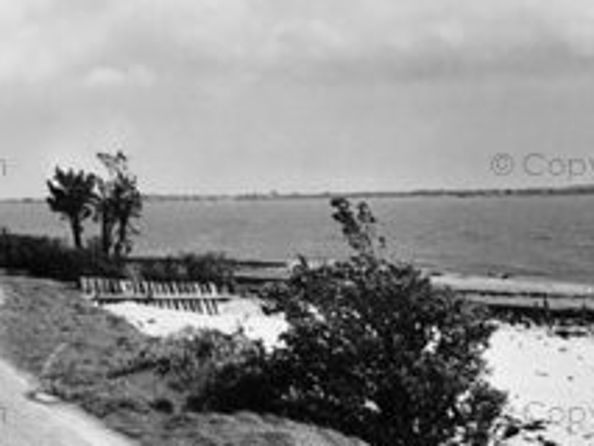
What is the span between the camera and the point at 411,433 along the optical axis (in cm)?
1863

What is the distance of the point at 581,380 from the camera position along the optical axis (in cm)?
3791

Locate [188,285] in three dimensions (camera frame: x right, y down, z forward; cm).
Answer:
(-423, 242, 4836)

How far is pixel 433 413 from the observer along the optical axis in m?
18.7

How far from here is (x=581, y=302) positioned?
7126 cm

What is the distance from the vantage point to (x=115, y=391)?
20.2 m

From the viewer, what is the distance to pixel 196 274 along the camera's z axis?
2129 inches

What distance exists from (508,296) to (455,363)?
189 ft

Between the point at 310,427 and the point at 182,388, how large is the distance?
3.69m

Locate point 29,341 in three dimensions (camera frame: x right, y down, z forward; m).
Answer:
(-5.75, 2.53, 26.76)

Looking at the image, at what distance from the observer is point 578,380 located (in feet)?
124

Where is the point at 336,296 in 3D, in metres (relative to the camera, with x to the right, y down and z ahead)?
(0.60, 1.13, 19.17)

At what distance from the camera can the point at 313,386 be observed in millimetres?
19333

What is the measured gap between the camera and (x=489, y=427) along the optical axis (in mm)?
19210
